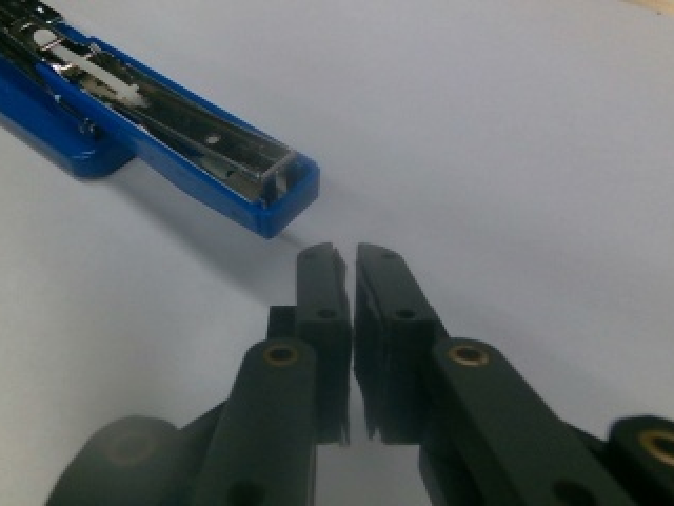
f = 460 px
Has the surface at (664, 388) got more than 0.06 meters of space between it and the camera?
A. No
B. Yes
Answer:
B
